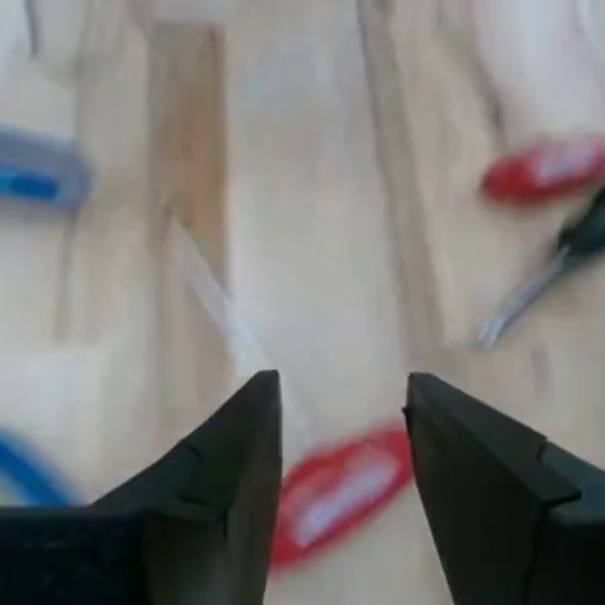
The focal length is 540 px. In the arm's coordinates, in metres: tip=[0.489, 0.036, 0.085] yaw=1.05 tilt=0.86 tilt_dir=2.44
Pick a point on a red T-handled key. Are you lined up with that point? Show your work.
Red T-handled key: at (545, 173)
Spot straight below the gripper: (276, 473)
Error right in the picture ≈ 0.120 m
Error up in the picture ≈ 0.137 m
Picture right, in the arm's axes = (cos(yaw), sin(yaw)) = (cos(1.05), sin(1.05)) = (0.498, 0.867)
Picture up, in the arm's axes = (-sin(yaw), cos(yaw)) = (-0.867, 0.498)
Move = error right × picture right + error up × picture up = 0.120 × (0.498, 0.867) + 0.137 × (-0.867, 0.498) = (-0.059, 0.172) m
Target = tip + move = (0.489, 0.036) + (-0.059, 0.172) = (0.430, 0.208) m
Length of the move = √((-0.059)² + 0.172²) = 0.182 m
Lined up (within 0.02 m)? 0.182 ≥ 0.02, so no
